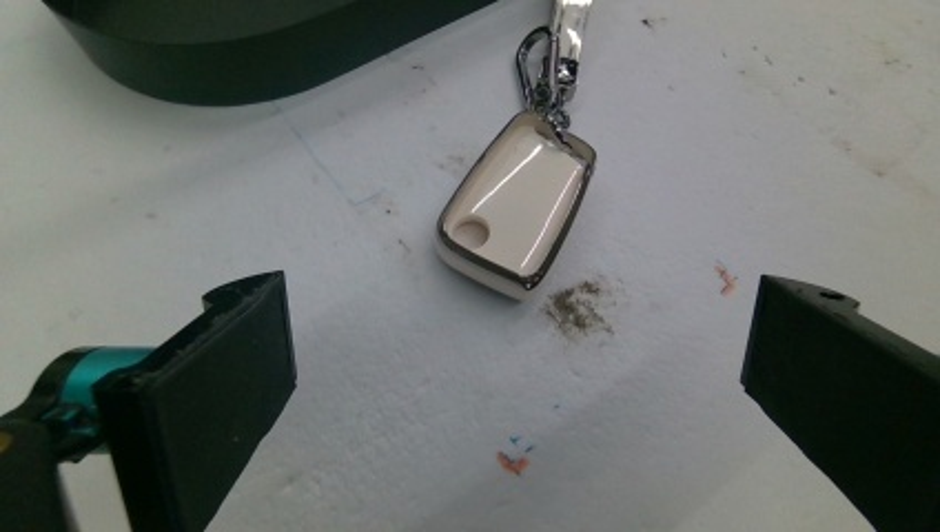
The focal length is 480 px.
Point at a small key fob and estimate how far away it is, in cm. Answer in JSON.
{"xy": [511, 211], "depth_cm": 16.5}
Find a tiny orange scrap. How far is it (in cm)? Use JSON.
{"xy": [513, 466], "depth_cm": 14.2}
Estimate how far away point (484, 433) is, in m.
0.15
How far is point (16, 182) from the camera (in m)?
0.18
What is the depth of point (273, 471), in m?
0.14
